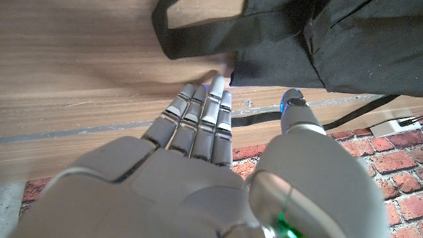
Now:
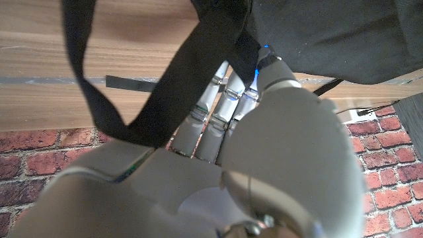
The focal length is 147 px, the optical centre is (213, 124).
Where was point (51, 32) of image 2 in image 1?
[120, 85]
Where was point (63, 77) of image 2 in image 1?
[115, 124]
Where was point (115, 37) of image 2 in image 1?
[180, 81]
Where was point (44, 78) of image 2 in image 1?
[97, 127]
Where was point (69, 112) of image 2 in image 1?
hidden
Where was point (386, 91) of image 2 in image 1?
out of view
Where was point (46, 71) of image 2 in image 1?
[101, 121]
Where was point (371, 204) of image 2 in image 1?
out of view
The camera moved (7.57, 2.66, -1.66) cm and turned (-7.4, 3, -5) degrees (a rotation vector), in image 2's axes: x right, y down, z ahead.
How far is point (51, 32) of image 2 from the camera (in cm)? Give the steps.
Same point in image 1: (120, 85)
Lens distortion: small, but non-square pixels can throw off triangulation
Depth by eye ≈ 16.2 cm
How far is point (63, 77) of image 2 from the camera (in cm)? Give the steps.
Same point in image 1: (115, 124)
Lens distortion: small
Without the rotation = (115, 124) rotated by (7.4, -3, 5) degrees = (103, 95)
Disparity in x = 103 − 63 = 40 px
Pixels from centre = 103 − 213 = -110 px
Depth = (focal length × move right − pixels from centre × move ahead) ÷ disparity = (147 × 7.57 − (-110) × (-1.66)) ÷ 40 = (1112.79 − 182.6) ÷ 40 = 930.19 ÷ 40 = 23.3 cm
